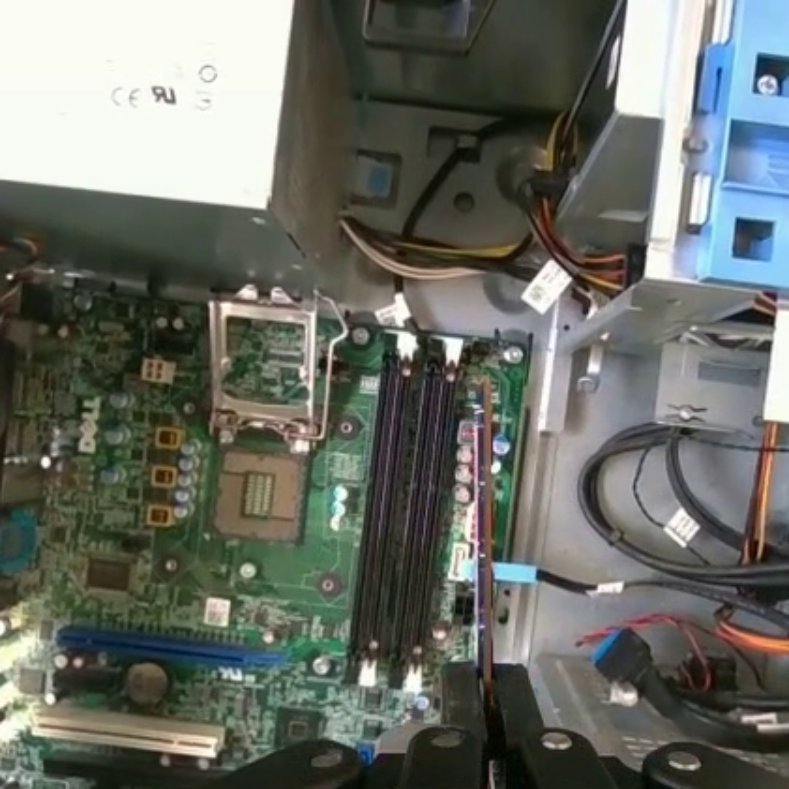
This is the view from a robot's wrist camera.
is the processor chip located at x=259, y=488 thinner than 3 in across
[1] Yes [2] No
1

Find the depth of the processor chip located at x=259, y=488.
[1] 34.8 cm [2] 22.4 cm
1

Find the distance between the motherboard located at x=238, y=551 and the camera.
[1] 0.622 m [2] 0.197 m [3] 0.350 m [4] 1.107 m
3

